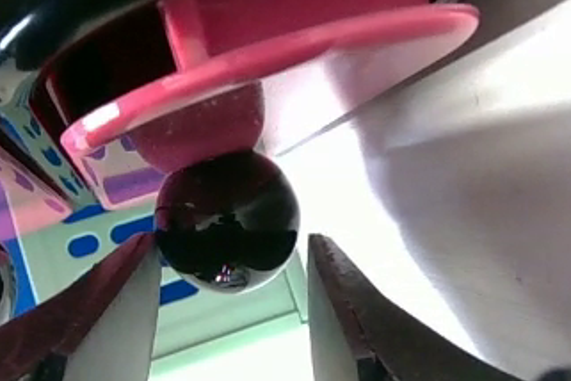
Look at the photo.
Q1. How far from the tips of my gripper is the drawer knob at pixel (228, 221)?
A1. Distance is 1.6 centimetres.

